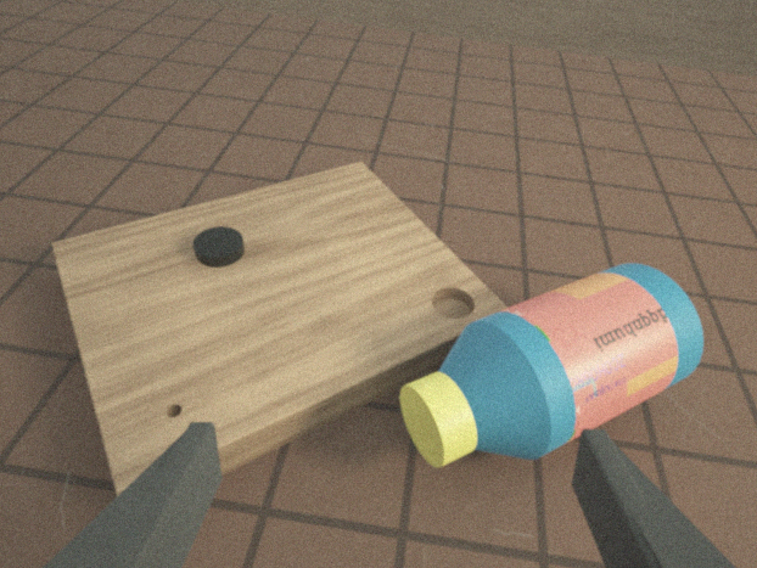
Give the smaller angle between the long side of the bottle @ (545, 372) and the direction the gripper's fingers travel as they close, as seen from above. 29°
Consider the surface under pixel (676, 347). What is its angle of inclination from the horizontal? 52°
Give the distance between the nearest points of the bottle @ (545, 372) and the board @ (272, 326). 0.3 inches
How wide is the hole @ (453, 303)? 0.8 inches
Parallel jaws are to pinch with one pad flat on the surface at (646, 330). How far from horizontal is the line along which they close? 60°
